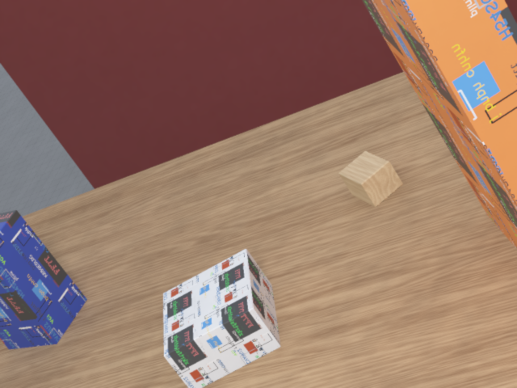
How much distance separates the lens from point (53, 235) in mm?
1615

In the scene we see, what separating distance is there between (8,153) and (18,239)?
2482 mm

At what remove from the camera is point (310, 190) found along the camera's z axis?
1.366 meters

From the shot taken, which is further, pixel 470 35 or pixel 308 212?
pixel 308 212

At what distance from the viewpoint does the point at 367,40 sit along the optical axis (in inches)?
67.75

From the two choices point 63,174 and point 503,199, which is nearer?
point 503,199

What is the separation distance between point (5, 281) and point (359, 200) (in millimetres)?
365

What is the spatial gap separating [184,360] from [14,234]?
290mm

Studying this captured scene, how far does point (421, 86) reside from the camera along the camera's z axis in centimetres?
103.7

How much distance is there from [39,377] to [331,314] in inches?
13.77

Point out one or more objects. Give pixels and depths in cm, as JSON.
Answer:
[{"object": "box", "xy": [220, 321], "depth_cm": 116.5}]

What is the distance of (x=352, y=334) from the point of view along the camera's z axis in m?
1.133

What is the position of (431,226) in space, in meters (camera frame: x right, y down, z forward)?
(0.153, 0.029, 1.197)

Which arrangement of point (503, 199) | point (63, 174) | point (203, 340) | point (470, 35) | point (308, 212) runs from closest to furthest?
1. point (470, 35)
2. point (503, 199)
3. point (203, 340)
4. point (308, 212)
5. point (63, 174)

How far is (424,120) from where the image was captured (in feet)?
4.445

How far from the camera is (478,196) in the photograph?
113.5 cm

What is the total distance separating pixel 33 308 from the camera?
137.9cm

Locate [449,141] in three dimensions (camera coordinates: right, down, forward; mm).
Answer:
(153, -42, 1087)
